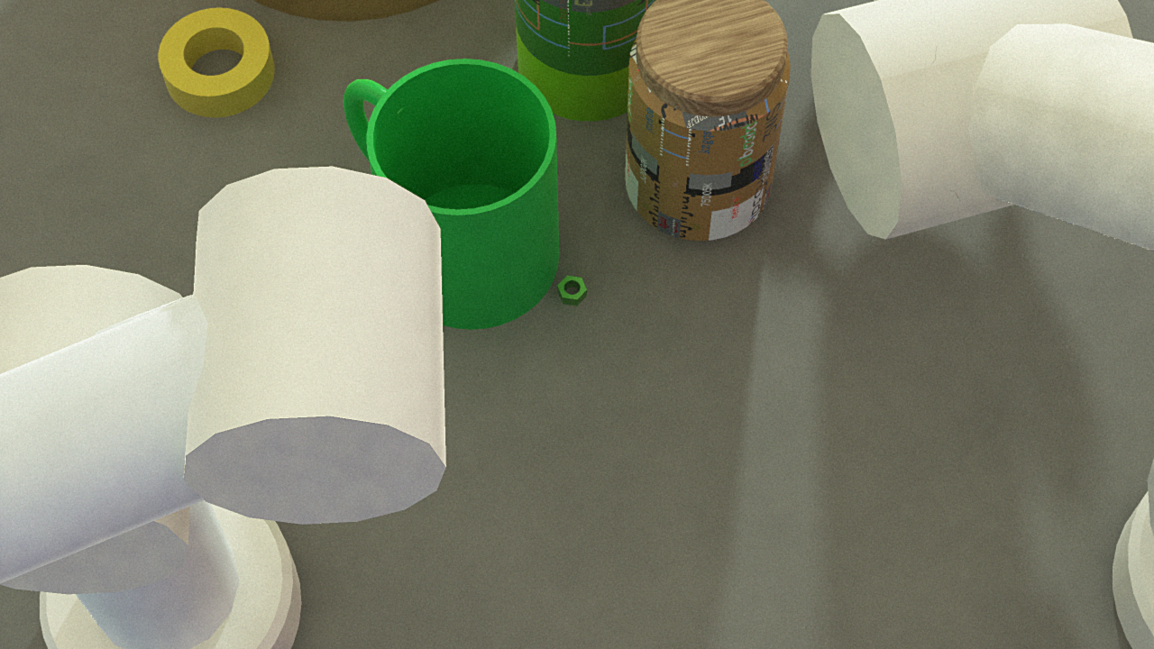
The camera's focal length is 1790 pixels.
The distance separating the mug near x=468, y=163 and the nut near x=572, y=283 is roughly 8.1 cm.
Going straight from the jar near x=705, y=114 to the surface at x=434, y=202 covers 17.0 cm.
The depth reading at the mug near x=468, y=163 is 90.4 cm.
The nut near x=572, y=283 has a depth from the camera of 89.2 cm.
